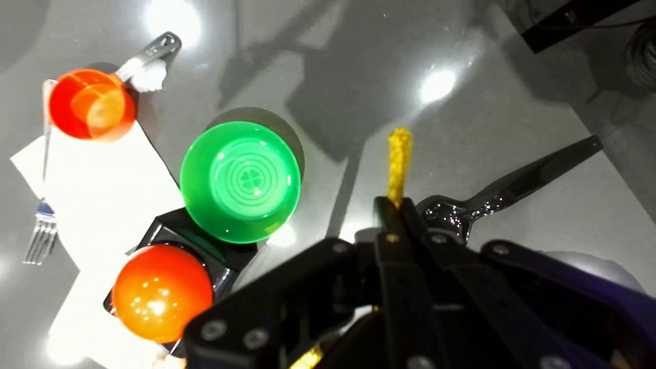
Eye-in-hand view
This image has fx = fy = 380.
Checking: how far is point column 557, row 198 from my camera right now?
15.5 inches, roughly.

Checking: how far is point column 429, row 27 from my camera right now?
15.2 inches, roughly.

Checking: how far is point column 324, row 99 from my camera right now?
15.7 inches, roughly.

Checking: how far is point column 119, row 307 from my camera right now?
12.3 inches, roughly.

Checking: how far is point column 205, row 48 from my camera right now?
15.9 inches, roughly.

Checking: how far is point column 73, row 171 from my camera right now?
16.6 inches, roughly.

